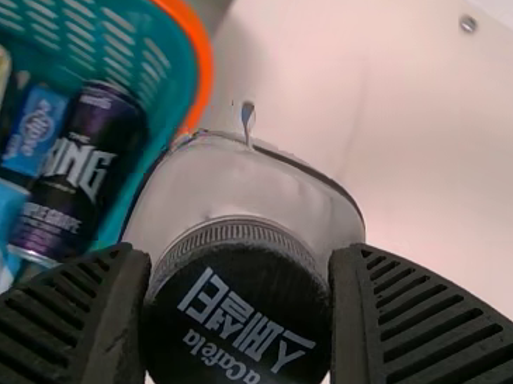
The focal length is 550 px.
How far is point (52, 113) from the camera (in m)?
0.470
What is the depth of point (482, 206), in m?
0.433
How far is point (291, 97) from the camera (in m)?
0.402
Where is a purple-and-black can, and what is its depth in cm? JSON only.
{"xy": [104, 130], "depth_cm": 44.5}
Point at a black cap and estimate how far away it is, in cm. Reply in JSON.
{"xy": [236, 329], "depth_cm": 11.0}
